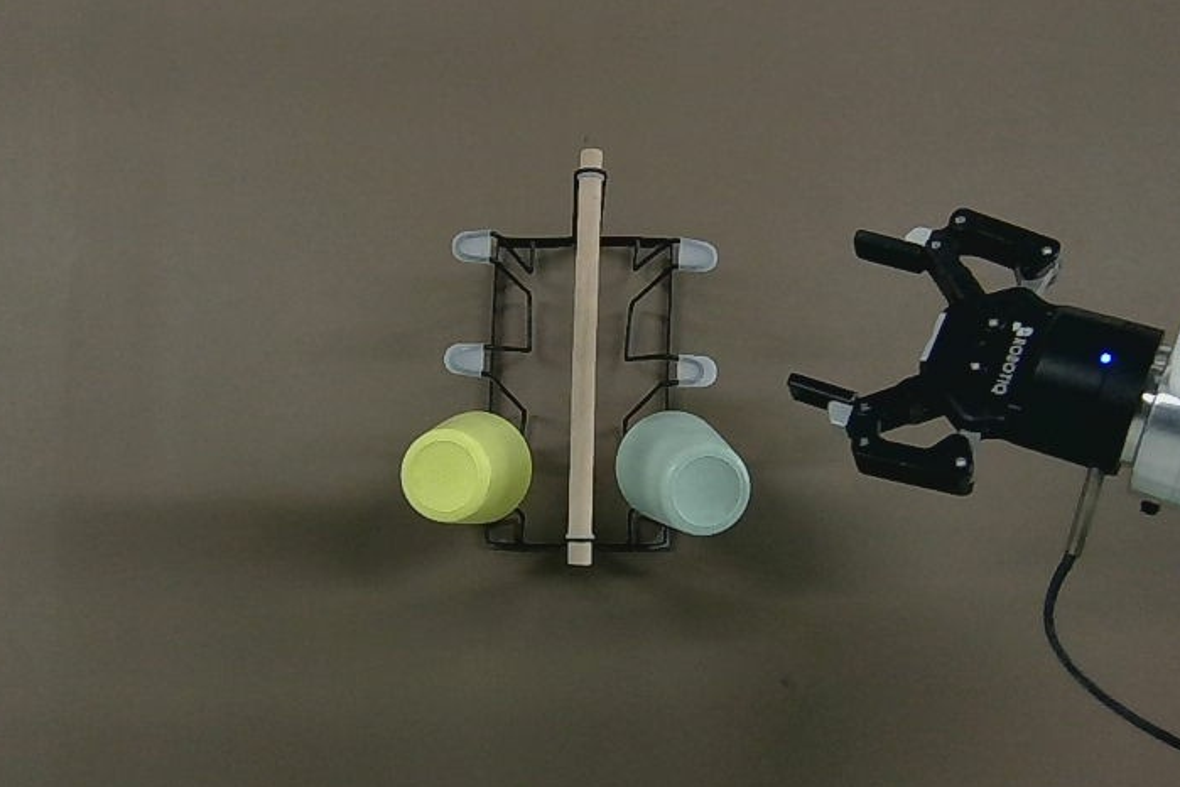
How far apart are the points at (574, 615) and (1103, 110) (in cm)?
55.3
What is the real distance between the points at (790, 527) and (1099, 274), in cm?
30.4
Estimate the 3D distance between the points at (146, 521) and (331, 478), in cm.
13.8
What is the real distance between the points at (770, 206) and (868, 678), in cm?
35.5
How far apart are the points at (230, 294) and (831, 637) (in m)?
0.51
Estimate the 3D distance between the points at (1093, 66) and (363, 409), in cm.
61.1
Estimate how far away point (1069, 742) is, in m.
0.83
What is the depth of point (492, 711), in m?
0.83
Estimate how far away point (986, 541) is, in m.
0.84
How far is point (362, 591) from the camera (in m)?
0.84
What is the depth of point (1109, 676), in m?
0.84
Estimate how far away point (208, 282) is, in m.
0.87
